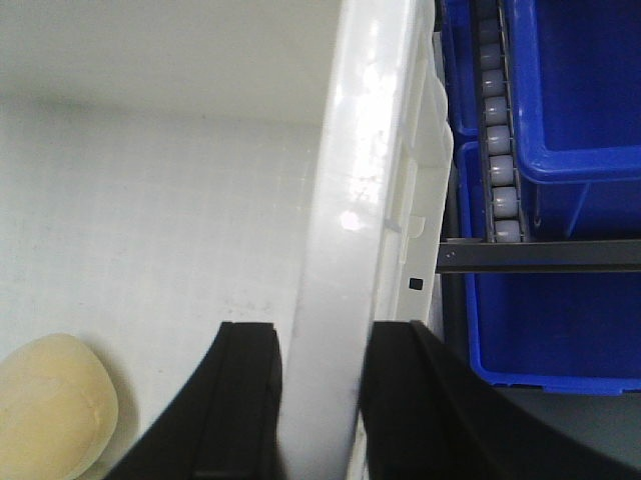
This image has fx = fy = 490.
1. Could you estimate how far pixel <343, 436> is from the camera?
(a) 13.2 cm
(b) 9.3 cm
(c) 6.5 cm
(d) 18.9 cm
b
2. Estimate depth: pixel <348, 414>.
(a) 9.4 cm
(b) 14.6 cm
a
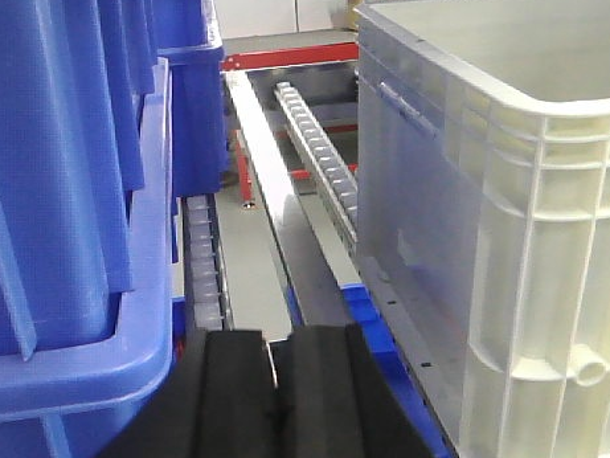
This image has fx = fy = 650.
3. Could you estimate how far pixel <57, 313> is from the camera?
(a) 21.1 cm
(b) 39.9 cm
a
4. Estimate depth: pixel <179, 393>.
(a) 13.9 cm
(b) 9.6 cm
b
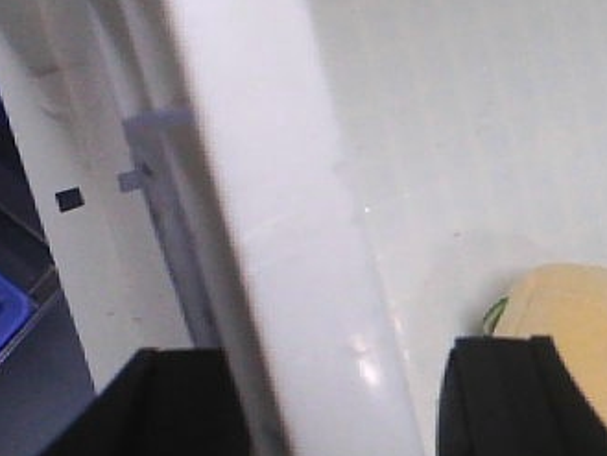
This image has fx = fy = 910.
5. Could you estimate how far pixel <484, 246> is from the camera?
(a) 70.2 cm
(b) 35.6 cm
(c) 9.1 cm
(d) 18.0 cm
b
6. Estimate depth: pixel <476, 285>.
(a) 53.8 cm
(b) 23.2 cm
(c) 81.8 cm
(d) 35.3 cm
d
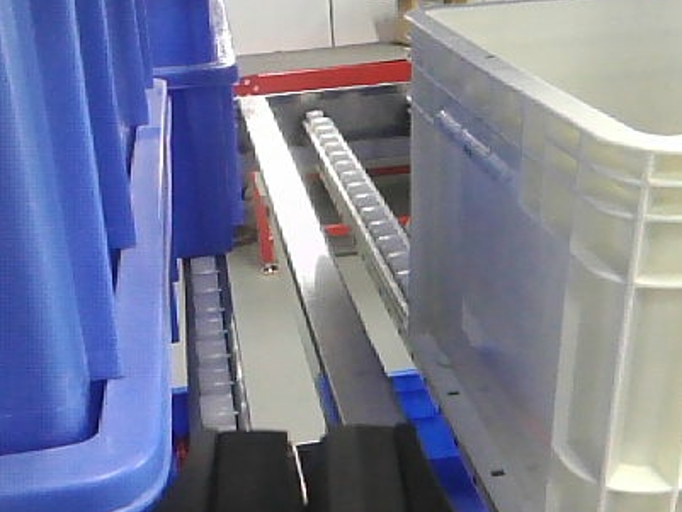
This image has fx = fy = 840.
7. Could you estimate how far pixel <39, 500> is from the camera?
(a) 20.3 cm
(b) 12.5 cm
a
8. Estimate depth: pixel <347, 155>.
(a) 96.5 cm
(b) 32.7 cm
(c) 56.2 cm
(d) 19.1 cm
a
